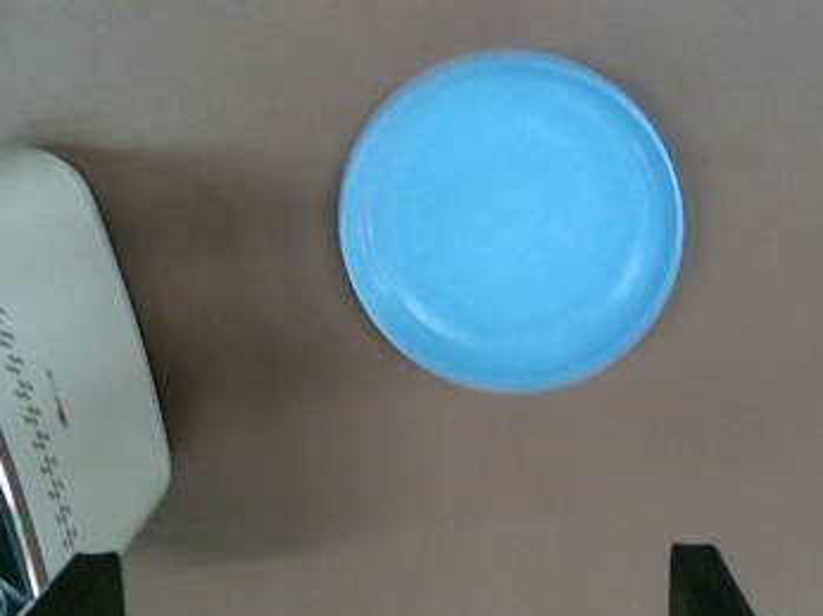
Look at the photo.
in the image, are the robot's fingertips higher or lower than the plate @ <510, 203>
Lower
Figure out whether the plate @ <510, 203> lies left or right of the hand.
Right
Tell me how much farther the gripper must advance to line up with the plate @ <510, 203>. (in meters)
0.389 m
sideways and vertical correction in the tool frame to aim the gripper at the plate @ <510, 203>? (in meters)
0.038 m to the right, 0.038 m up
